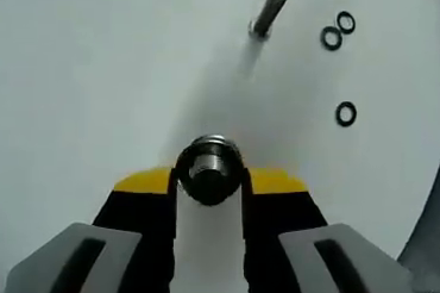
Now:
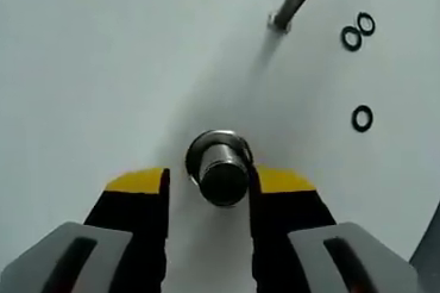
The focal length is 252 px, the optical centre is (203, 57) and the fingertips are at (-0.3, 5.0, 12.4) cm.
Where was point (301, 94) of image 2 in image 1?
[285, 95]
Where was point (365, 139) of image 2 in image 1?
[350, 134]
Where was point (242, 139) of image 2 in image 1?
[230, 143]
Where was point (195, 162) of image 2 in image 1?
[186, 167]
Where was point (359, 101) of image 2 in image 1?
[342, 98]
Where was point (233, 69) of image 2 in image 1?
[222, 75]
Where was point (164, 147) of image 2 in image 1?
[163, 151]
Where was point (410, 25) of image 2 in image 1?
[393, 19]
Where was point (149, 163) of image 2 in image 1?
[155, 164]
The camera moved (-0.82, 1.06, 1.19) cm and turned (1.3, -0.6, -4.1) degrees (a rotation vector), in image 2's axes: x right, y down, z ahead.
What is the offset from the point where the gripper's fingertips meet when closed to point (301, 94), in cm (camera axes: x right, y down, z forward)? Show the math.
Match in image 1: (285, 95)
Lens distortion: too large to triangulate
Depth by eye: about 15.7 cm
Right of the camera: about 6.5 cm
Down from the camera: about 2.4 cm
Offset = (right, down, depth) - fingertips = (6.5, 2.4, 15.7) - (-0.3, 5.0, 12.4) = (6.8, -2.6, 3.3) cm
Between the fingers? no
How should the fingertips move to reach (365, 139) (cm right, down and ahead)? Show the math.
Match in image 1: (350, 134)
Lens distortion: too large to triangulate
Depth by eye: about 14.7 cm
Right of the camera: about 11.7 cm
Down from the camera: about 5.9 cm
Offset = (right, down, depth) - fingertips = (11.7, 5.9, 14.7) - (-0.3, 5.0, 12.4) = (12.0, 0.9, 2.3) cm
Between the fingers? no
